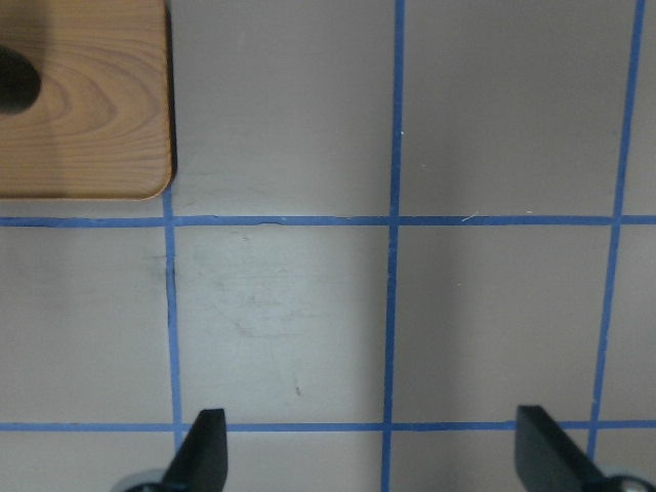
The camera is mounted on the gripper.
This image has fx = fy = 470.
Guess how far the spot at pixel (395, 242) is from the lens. Approximately 51.3 cm.
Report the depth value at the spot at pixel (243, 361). I'd estimate 53.3 cm.
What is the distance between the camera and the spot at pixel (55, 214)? I'd estimate 50.6 cm.
